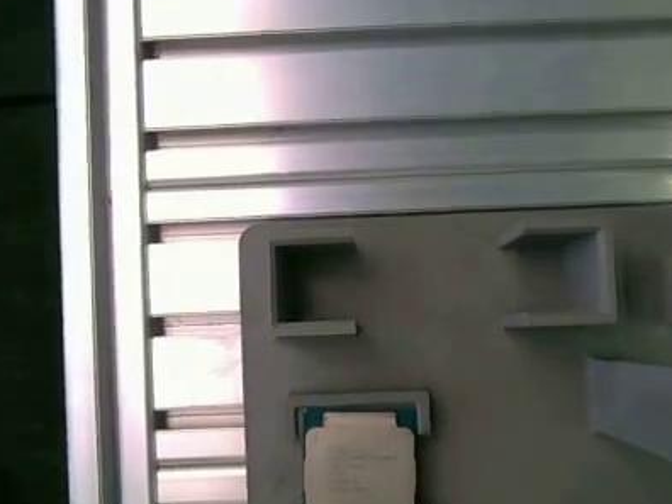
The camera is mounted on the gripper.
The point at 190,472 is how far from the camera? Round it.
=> The camera is 28 centimeters from the point at 190,472.
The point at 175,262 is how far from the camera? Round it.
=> The camera is 29 centimeters from the point at 175,262.
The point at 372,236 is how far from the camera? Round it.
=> The camera is 28 centimeters from the point at 372,236.
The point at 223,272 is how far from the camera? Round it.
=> The camera is 29 centimeters from the point at 223,272.
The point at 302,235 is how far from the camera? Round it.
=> The camera is 25 centimeters from the point at 302,235.
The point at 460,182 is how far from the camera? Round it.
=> The camera is 29 centimeters from the point at 460,182.
